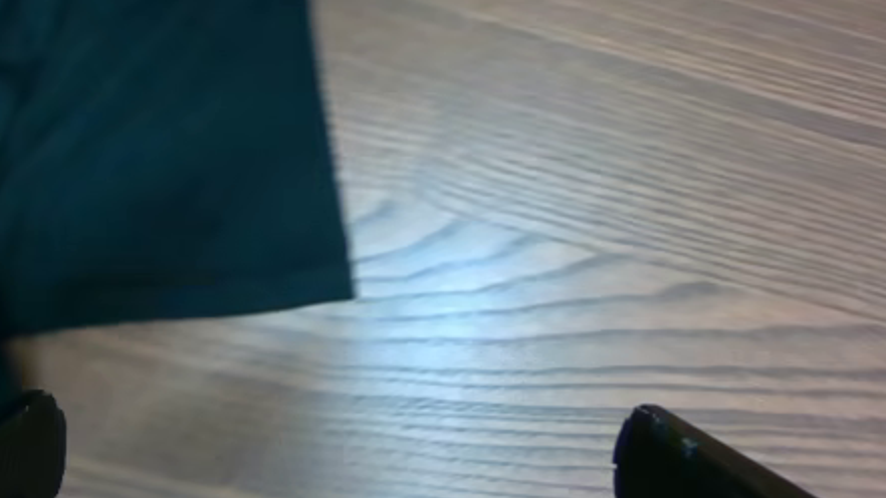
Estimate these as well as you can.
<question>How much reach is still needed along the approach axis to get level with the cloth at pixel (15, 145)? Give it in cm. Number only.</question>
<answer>15.5</answer>
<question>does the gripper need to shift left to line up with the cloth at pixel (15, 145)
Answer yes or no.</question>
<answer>Yes</answer>
